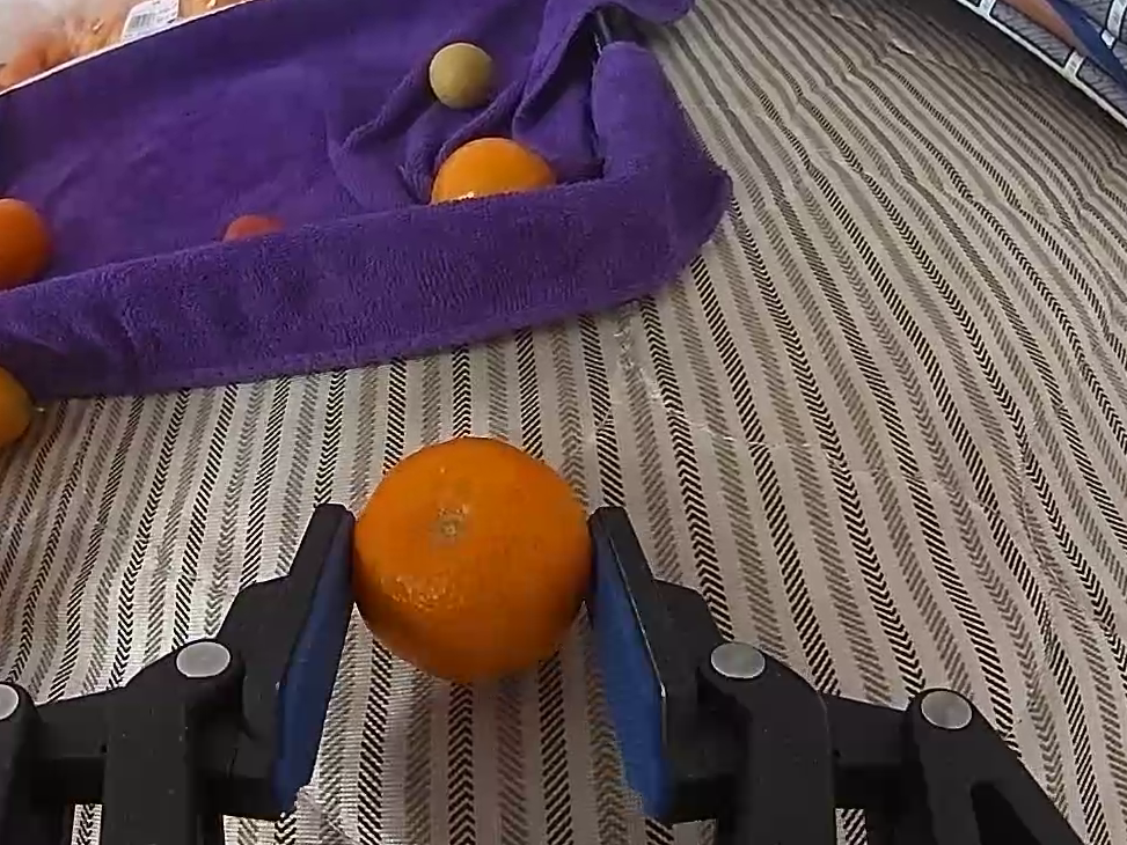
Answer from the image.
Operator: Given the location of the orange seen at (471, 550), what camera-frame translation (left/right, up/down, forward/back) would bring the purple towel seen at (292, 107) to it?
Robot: 7.4 centimetres right, then 12.9 centimetres down, then 17.8 centimetres back
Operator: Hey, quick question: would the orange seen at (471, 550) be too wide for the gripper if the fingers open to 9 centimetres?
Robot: Nope
